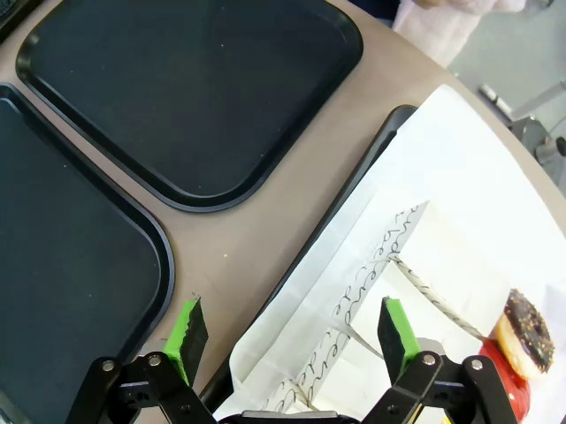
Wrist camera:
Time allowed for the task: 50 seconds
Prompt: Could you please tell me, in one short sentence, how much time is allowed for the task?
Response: The time allowed for the task is 50 seconds.

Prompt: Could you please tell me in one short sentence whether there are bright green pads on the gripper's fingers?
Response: Yes, the gripper's fingers have bright green pads.

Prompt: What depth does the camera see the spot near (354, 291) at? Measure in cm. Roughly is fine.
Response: 23 centimetres

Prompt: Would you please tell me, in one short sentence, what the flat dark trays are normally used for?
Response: They are normally used for carrying or serving food and other items.

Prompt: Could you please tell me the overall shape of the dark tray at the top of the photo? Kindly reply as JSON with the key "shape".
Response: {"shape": "rectangle with rounded corners"}

